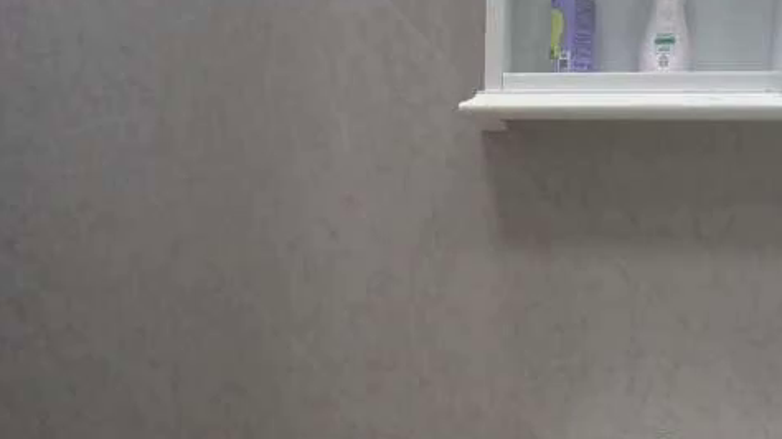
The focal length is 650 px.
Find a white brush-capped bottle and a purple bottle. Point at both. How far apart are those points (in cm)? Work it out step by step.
White brush-capped bottle: pixel (667, 45), depth ≈ 63.5 cm
Purple bottle: pixel (573, 50), depth ≈ 63.6 cm
Offset in the image plane ≈ 9.3 cm
Depth offset = 63.6 - 63.5 = 0.1 cm
Straight-line distance = sqrt(offset in the image plane^2 + depth offset^2) = sqrt(9.3^2 + 0.1^2) = 9.3 cm
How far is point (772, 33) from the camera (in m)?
0.650
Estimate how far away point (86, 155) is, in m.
0.817
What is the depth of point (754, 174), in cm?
68.4
